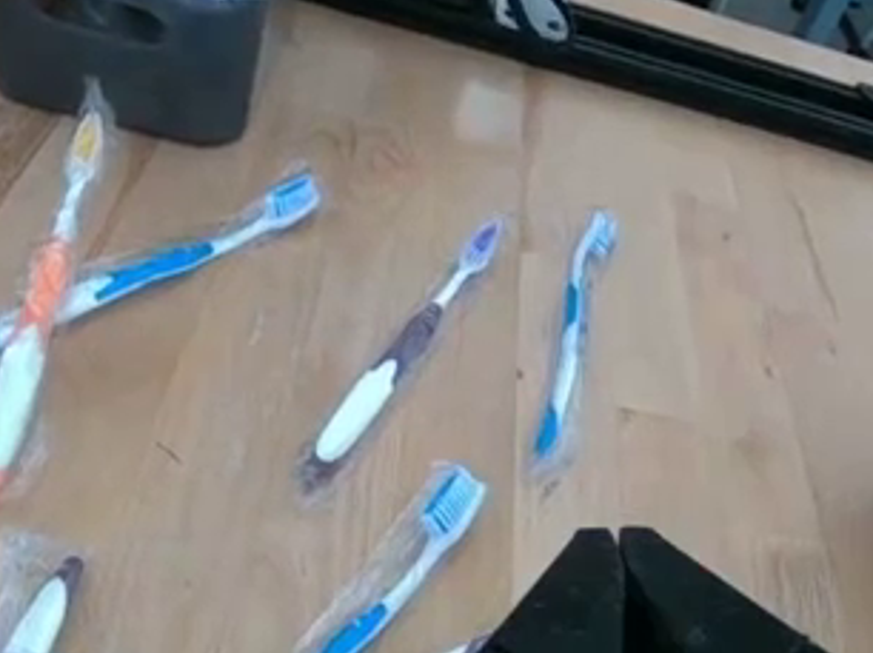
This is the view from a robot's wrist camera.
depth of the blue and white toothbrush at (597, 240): 498mm
